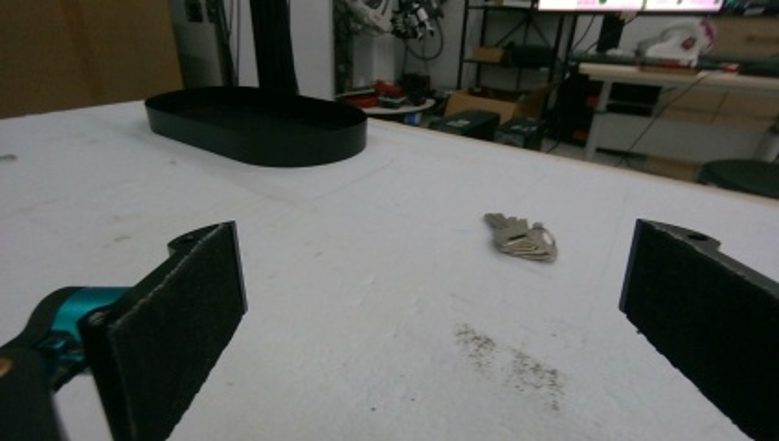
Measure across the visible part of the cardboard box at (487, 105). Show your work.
Actual size ≈ 63.0 cm
Edge pixels: (447, 108), (544, 102)
Apparent size = √((544 - 447)² + (108 - 102)²) = 97 px
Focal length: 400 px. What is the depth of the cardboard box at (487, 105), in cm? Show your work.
Depth = focal length · actual size / apparent size = 400 · 63.0 / 97 = 259.8 cm
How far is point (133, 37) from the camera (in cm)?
163.9
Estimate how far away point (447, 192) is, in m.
0.330
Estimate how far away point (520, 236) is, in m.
0.263
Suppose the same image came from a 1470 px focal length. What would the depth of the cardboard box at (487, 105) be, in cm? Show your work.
Depth = focal length · actual size / apparent size = 1470 · 63.0 / 97 = 954.7 cm
